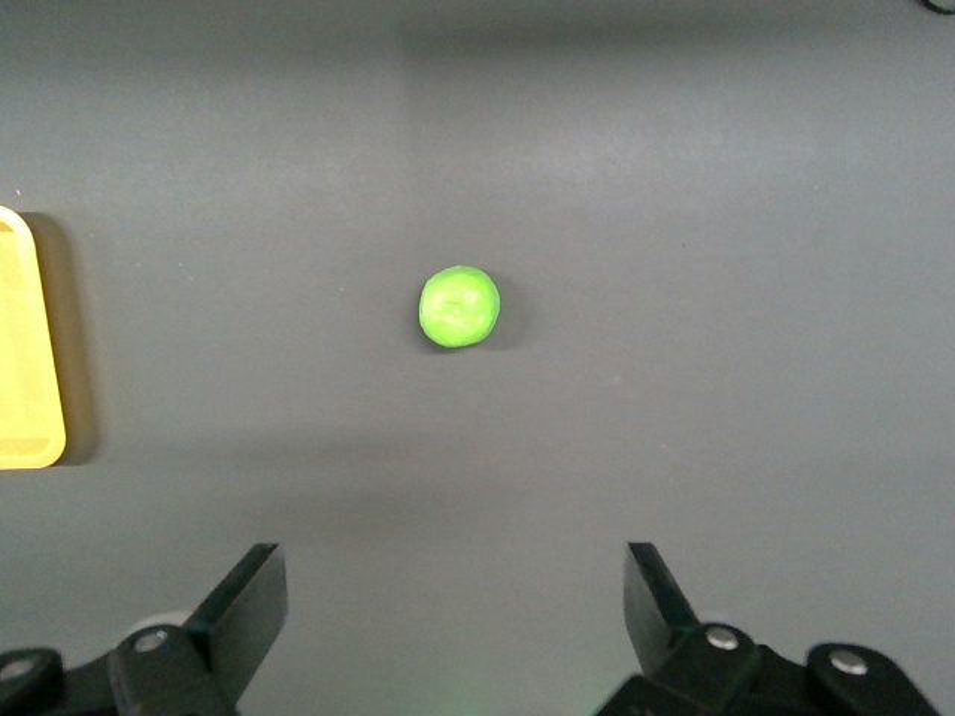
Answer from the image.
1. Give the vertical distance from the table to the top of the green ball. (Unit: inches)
2.3
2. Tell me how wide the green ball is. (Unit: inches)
2.9
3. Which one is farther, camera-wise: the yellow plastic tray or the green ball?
yellow plastic tray
